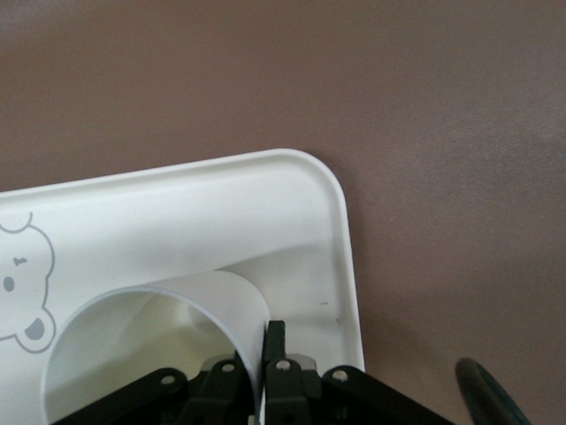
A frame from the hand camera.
how far apart point 348,325 and the tray at 222,213
[cm] Answer: 9.1 cm
If you stretched a string from point 386,124 straight to point 392,278, how long would it be? [cm] Answer: 8.1 cm
Compute the depth of point 348,325 in camera coordinates. [cm] Answer: 18.0 cm
30 cm — is point 386,124 closer than that to the camera? Answer: yes
Which has more distance from the camera: point 182,41 or point 378,401? Answer: point 182,41
Distance of the tray at 222,213 from the lens? [cm] Answer: 19.2 cm
Depth reading at point 392,278? [cm] Answer: 18.1 cm
